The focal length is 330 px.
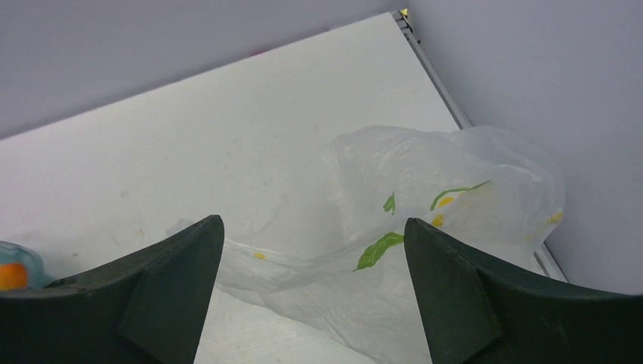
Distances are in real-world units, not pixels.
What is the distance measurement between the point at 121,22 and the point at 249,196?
0.417 m

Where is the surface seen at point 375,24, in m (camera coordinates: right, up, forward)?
(0.123, 0.342, 0.713)

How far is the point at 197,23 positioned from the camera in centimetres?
65.3

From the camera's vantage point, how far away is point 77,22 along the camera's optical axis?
596 millimetres

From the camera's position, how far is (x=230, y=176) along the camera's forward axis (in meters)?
0.596

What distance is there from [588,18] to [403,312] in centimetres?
38.3

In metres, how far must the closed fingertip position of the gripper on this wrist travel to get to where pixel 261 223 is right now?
0.407

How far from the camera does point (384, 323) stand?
432mm

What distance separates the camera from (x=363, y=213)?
0.508m

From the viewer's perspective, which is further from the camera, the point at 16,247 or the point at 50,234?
the point at 50,234

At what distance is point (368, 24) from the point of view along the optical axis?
717 millimetres

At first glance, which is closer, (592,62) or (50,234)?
(592,62)

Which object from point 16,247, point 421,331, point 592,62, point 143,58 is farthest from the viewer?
point 143,58

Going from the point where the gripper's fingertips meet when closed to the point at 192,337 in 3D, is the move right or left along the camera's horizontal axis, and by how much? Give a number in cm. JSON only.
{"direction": "left", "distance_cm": 4.0}

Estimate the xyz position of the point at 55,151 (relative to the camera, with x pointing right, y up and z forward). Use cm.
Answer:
(-57.6, 6.6, 71.2)

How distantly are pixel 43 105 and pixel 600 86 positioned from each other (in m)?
0.987

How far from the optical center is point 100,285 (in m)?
0.069

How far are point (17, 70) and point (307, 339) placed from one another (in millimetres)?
752

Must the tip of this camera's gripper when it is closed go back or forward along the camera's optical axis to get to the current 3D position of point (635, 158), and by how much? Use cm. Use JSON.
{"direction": "forward", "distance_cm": 16.7}

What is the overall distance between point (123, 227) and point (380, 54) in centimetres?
59.3

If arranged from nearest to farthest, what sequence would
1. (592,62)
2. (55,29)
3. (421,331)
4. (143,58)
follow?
1. (592,62)
2. (421,331)
3. (55,29)
4. (143,58)

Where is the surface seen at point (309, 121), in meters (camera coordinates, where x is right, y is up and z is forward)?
(-0.017, 0.113, 0.623)

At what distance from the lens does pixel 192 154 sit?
0.636 metres

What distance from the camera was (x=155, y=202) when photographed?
59.9cm

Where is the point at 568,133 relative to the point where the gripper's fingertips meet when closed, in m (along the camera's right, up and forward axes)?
(0.302, 0.076, 0.241)

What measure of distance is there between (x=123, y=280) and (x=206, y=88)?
2.319ft

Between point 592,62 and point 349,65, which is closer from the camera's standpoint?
point 592,62
